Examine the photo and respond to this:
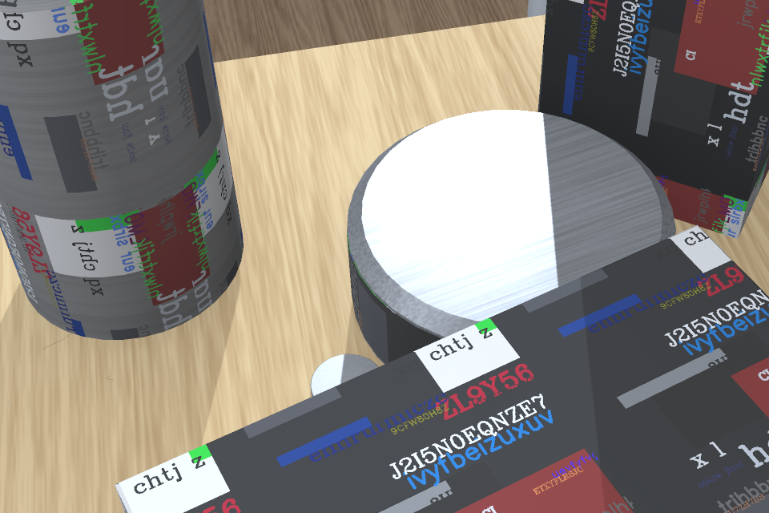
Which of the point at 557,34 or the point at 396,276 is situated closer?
the point at 396,276

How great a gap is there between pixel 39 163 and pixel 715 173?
181 mm

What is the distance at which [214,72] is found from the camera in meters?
0.31

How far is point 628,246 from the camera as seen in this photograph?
0.31 metres

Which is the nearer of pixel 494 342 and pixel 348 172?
pixel 494 342

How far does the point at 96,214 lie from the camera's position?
0.29 metres

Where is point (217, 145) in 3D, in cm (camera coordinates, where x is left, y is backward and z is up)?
(4.2, -31.2, 2.8)

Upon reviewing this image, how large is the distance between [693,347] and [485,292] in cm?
6.9

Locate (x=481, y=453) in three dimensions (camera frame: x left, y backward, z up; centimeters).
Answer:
(-1.8, -22.7, -3.6)

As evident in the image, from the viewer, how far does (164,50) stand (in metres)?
0.27

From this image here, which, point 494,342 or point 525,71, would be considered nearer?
point 494,342

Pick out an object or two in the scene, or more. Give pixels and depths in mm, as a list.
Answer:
- can (490,221): 315 mm

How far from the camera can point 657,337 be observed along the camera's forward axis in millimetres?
243

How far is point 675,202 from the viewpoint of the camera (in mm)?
356

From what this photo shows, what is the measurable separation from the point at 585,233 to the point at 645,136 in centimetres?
4.9

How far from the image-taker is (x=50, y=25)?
0.25 m

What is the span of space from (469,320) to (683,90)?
0.09 meters

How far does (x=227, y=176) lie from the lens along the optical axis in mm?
324
